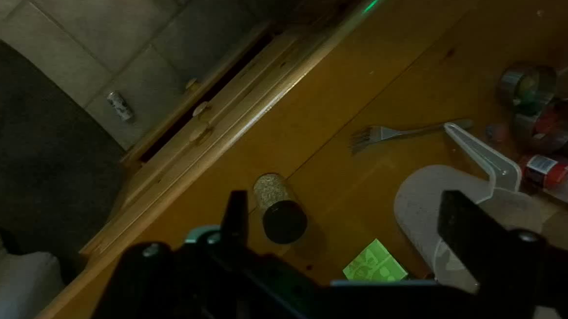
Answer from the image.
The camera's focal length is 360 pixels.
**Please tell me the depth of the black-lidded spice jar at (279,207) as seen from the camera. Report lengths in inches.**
14.2 in.

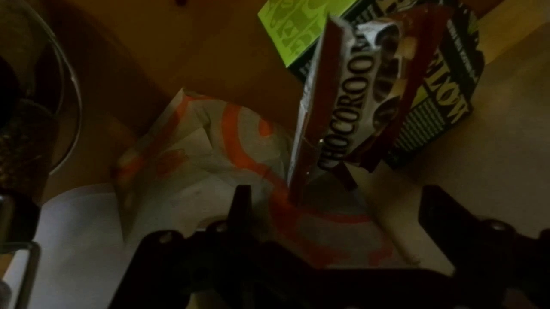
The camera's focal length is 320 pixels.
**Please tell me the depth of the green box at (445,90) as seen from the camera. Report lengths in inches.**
7.5 in.

